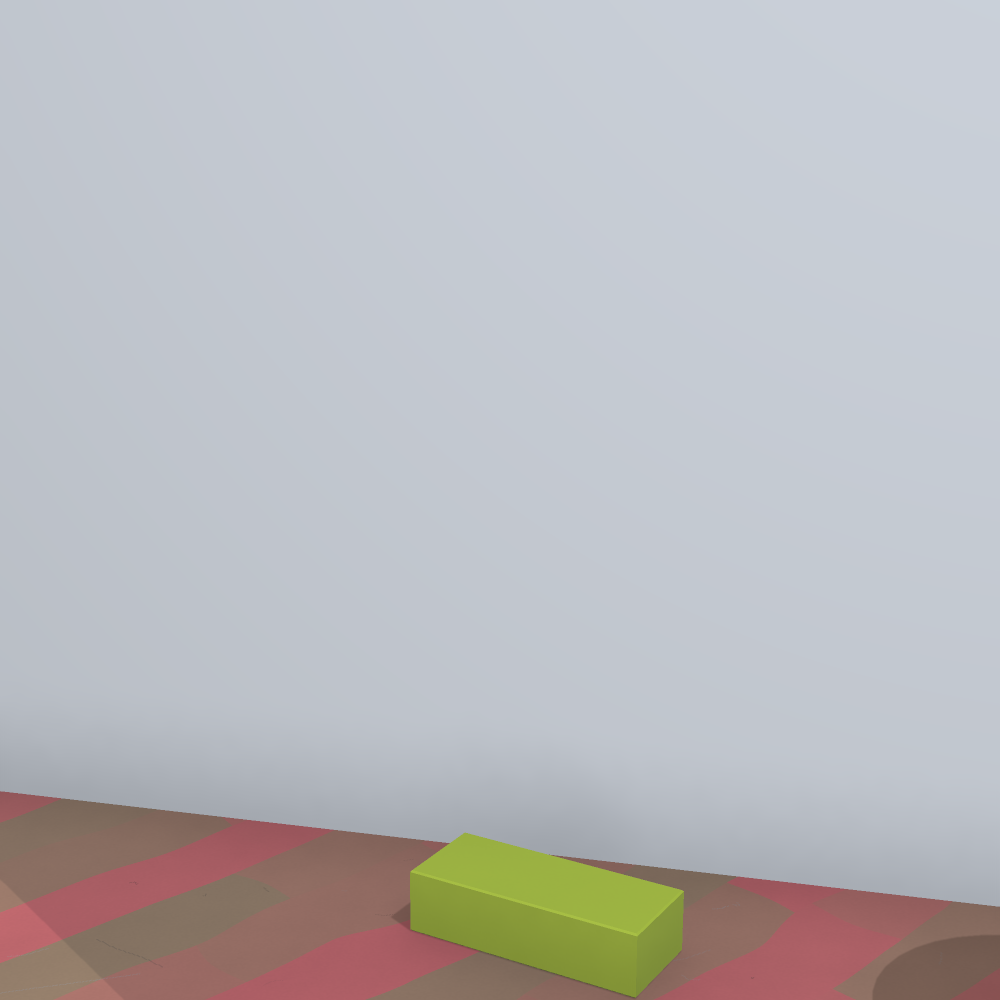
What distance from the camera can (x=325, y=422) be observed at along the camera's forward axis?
493 mm

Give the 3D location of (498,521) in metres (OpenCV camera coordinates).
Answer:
(0.000, 0.006, 0.488)

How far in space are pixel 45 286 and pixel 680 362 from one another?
0.19 meters

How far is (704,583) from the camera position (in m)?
0.48

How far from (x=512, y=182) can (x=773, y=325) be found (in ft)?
0.26

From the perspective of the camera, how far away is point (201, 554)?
0.51 m

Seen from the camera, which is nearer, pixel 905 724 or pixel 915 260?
pixel 915 260

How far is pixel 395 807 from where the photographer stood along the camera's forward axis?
1.701 ft

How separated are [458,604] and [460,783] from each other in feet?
0.18

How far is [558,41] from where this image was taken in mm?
451

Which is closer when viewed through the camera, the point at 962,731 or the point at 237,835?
the point at 962,731

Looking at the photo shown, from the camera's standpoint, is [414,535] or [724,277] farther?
[414,535]

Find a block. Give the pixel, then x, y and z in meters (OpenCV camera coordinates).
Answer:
(548,913), at (0.012, 0.105, 0.441)

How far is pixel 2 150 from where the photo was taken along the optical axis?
1.631 ft

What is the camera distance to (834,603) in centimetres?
47.0

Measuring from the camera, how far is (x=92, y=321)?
50.3cm

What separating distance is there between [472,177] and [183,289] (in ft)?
0.30

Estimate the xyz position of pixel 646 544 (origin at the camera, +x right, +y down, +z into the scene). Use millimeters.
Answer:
(41, 12, 479)
